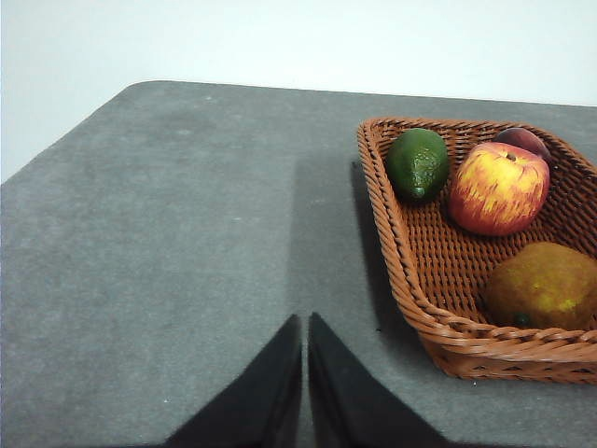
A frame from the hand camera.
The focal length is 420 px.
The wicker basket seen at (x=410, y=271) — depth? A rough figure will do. Approx. 23 centimeters.
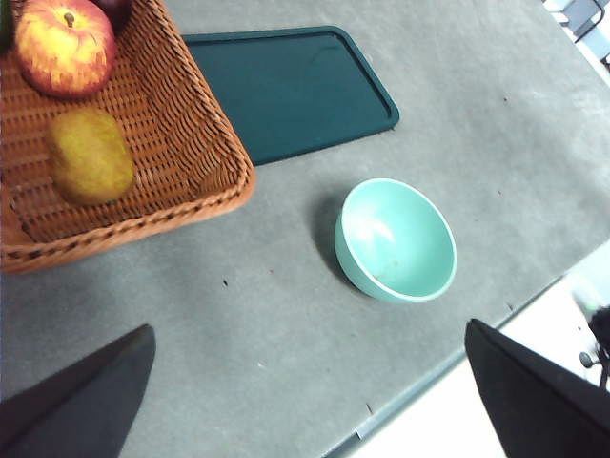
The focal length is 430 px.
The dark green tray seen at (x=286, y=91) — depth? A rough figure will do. Approx. 49 centimeters.
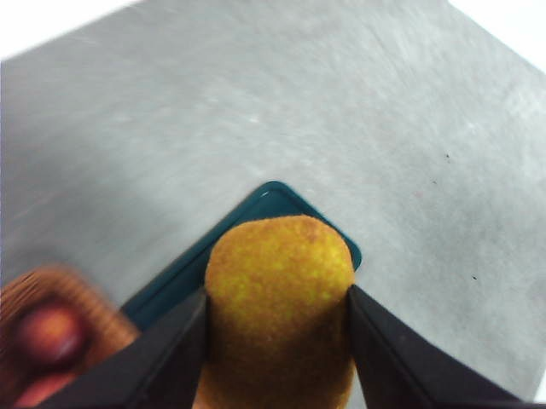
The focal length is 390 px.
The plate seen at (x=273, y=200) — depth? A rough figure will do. Approx. 52 centimeters.
